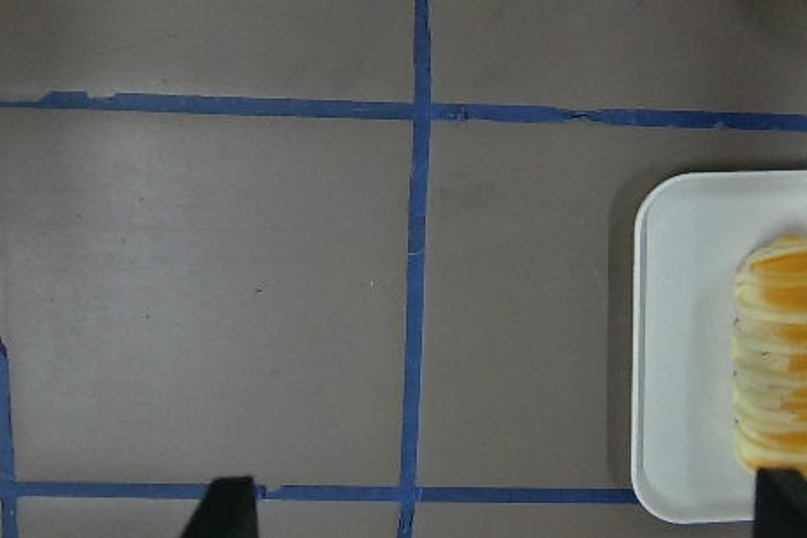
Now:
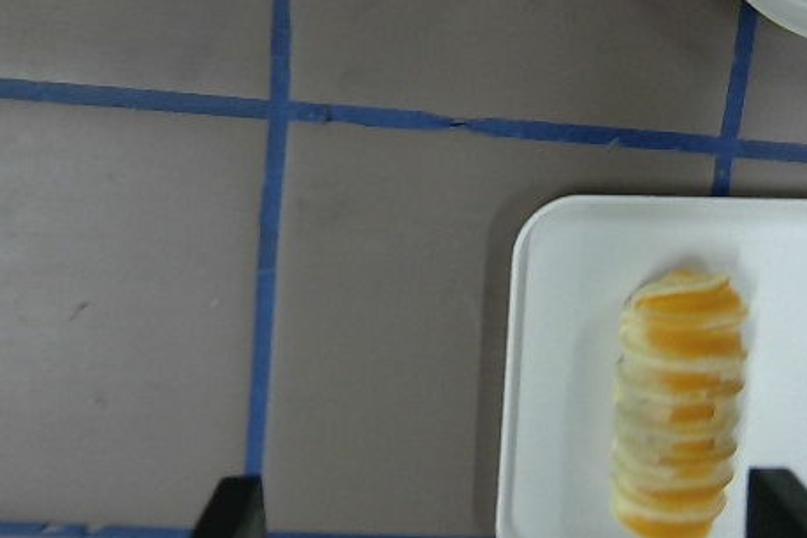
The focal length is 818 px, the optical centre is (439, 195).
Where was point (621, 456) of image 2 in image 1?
[742, 408]
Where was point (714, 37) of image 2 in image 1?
[805, 25]
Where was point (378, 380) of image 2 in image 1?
[516, 349]
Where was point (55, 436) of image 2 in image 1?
[235, 409]
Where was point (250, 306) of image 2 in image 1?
[402, 286]
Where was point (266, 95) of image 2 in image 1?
[411, 99]
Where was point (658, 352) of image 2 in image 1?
[773, 308]
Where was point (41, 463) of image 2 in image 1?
[223, 434]
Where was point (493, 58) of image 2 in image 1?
[608, 55]
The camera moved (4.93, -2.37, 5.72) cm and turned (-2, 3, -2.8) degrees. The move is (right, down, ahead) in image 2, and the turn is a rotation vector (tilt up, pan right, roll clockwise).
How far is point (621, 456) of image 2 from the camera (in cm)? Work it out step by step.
Same point in image 1: (742, 408)
Lens distortion: small
With the camera's turn undone = (742, 408) rotated by (2, -3, 2.8) degrees = (682, 387)
Parallax in y = 387 - 456 = -69 px
Pixels from centre = 387 - 195 = 192 px
Depth = (focal length * move down - pixels from centre * move ahead) / parallax = (818 * (-2.37) - 192 * 5.72) / (-69) = (-1938.66 - 1098.24) / (-69) = -3036.9 / (-69) = 44.0 cm
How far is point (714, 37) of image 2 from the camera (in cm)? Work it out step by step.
Same point in image 1: (805, 25)
Lens distortion: small
With the camera's turn undone = (805, 25) rotated by (2, -3, 2.8) degrees = (766, 16)
Parallax in x = 766 - 714 = 52 px
Pixels from centre = 766 - 439 = 327 px
Depth = (focal length * move right - pixels from centre * move ahead) / parallax = (818 * 4.93 - 327 * 5.72) / 52 = (4032.74 - 1870.44) / 52 = 2162.3 / 52 = 41.6 cm
